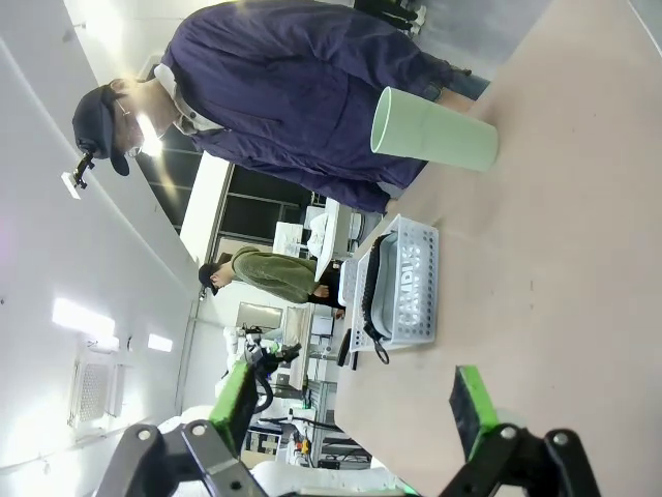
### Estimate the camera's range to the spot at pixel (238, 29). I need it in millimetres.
580 millimetres.

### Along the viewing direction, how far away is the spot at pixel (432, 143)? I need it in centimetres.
41.7 centimetres.

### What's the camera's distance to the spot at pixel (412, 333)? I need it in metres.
0.543 metres.

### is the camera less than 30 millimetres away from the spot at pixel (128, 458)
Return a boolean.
False

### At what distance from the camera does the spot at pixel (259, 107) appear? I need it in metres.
0.674 metres.

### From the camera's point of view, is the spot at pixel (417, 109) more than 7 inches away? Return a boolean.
True

